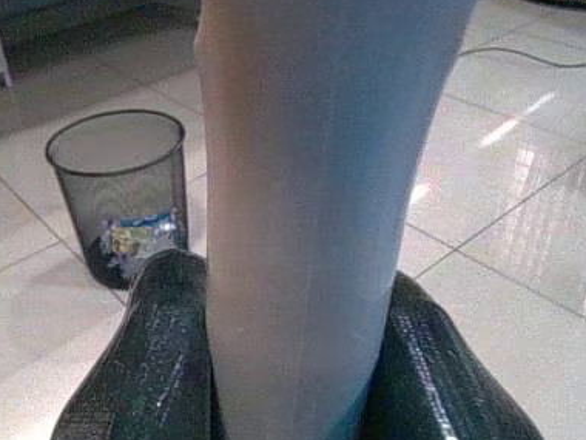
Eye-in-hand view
Can you measure the spot at (549, 257) to the spot at (84, 227)?
A. 437 millimeters
B. 777 millimeters
B
Would you say the spot at (517, 212) sits under 2000 millimeters away from the camera?
A. No
B. Yes
B
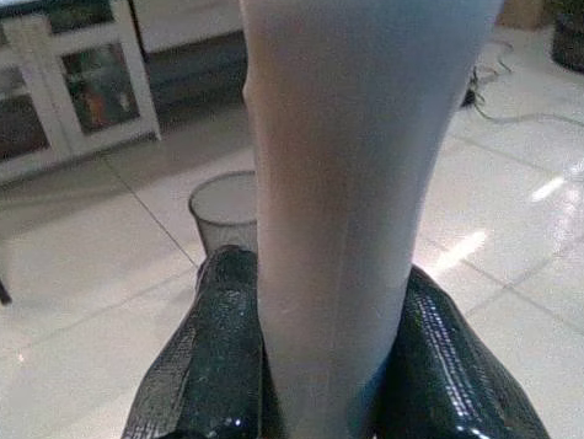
Can you measure the spot at (513, 317) to the spot at (434, 358)?
A. 491 millimeters
B. 5017 millimeters
C. 2312 millimeters
D. 1065 millimeters
D
Would you say the spot at (434, 358) sits under 30 millimeters away from the camera?
A. Yes
B. No
B
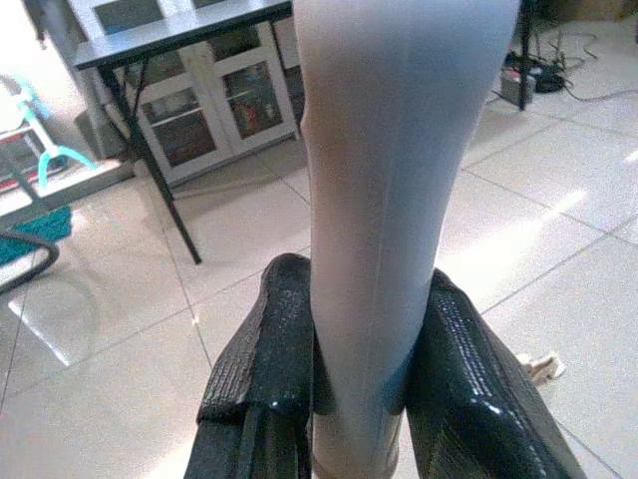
Can you measure the spot at (138, 129) to the spot at (171, 43)?
A. 72 millimeters
B. 233 millimeters
C. 129 millimeters
B
Would you say the spot at (159, 37) sits under 2000 millimeters away from the camera?
A. No
B. Yes
B
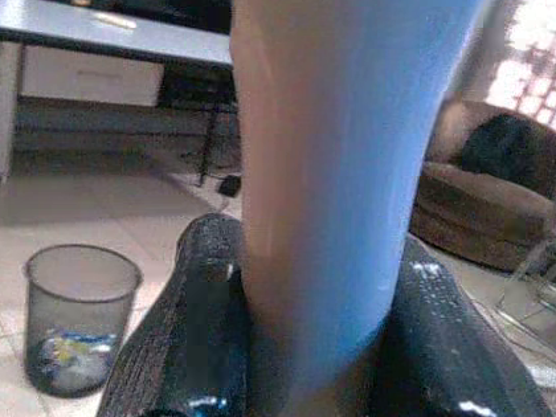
Can you measure the spot at (0, 323) to the spot at (294, 412)?
A. 1275 millimeters
B. 441 millimeters
C. 750 millimeters
A
Would you say the spot at (327, 289) sits under 150 millimeters away from the camera?
A. Yes
B. No
A
